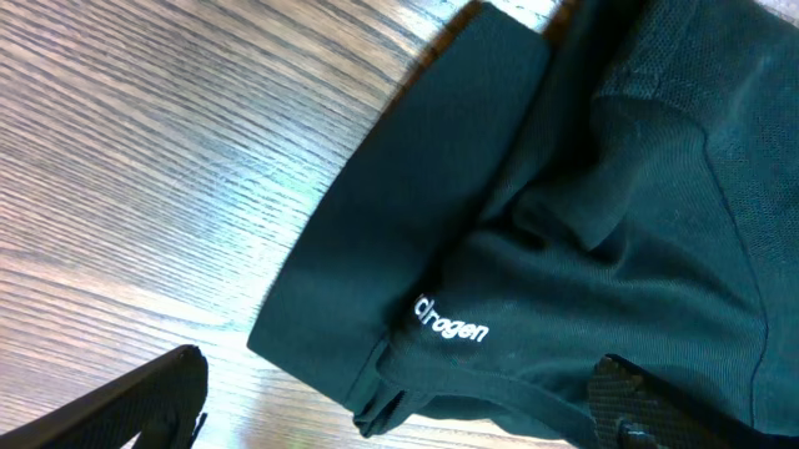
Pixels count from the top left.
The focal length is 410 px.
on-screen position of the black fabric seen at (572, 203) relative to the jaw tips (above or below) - Above.
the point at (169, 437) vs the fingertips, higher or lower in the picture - Lower.
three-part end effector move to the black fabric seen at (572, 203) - 0.062m to the right, then 0.016m up, then 0.062m forward.
